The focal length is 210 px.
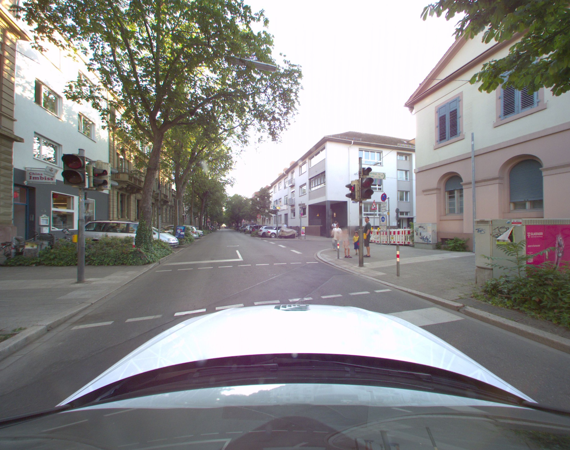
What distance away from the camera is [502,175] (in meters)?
9.01

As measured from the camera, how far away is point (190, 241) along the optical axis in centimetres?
1726

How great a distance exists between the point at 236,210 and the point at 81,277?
5853cm

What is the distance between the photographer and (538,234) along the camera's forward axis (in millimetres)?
4349

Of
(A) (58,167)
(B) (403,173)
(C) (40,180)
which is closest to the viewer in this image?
(C) (40,180)

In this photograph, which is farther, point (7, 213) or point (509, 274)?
point (7, 213)

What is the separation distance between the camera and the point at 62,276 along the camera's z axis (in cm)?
604

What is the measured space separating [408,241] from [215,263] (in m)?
11.7

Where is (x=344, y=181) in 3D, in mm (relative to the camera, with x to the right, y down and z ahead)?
(6145, -4675, 23796)

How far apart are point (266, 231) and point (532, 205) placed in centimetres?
2256

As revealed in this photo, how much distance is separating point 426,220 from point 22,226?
2156cm

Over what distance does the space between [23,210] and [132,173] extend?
25.0ft

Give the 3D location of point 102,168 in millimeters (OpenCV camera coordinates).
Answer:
(-5101, -1487, 5839)

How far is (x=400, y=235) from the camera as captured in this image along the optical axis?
46.5 ft

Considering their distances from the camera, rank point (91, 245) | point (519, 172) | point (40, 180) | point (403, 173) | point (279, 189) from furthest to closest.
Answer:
point (279, 189) > point (403, 173) > point (40, 180) > point (519, 172) > point (91, 245)

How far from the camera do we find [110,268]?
7206mm

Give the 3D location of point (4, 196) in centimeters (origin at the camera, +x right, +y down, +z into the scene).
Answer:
(-1200, -113, 899)

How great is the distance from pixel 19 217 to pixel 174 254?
26.2ft

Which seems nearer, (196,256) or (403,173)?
(196,256)

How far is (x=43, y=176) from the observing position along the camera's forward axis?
10.5 metres

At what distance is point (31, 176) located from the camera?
1037 cm

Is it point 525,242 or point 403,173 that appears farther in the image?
point 403,173

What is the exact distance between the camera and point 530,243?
14.0 ft
